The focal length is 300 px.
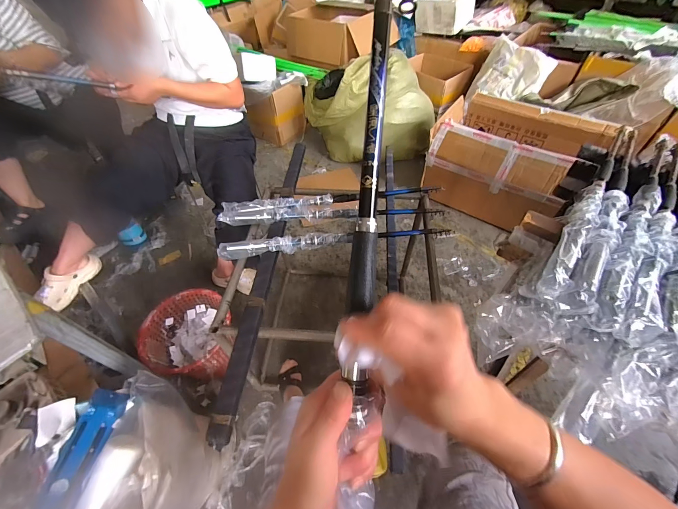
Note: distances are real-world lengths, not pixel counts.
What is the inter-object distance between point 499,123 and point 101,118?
6.432 feet

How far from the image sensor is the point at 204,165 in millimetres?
1087

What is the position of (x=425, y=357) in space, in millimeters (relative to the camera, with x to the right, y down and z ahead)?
(54, 63, 184)

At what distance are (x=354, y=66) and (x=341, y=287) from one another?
113.5 cm

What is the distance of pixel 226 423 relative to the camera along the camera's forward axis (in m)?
0.54

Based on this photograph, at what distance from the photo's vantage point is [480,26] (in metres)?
1.90

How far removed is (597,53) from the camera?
1409 millimetres

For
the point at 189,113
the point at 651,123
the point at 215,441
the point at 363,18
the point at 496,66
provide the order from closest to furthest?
the point at 215,441 → the point at 189,113 → the point at 651,123 → the point at 496,66 → the point at 363,18

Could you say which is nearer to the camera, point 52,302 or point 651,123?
point 52,302

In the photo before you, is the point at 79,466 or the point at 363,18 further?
the point at 363,18

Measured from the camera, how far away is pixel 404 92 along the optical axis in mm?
1662

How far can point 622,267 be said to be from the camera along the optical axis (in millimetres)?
481

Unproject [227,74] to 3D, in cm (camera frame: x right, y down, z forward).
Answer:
(-34.3, -55.3, 91.8)

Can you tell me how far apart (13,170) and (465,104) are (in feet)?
7.05

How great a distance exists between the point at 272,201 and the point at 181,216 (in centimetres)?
95.7

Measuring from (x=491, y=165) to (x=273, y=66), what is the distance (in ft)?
4.72

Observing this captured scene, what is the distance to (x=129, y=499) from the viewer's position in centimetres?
56.6

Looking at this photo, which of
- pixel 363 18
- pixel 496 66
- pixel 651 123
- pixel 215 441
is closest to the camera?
pixel 215 441

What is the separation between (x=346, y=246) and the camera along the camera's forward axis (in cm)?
145.1

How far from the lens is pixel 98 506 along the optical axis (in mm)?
559

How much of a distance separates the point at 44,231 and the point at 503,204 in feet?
7.22

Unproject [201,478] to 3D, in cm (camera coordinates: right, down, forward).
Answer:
(-35.7, 58.2, 77.8)
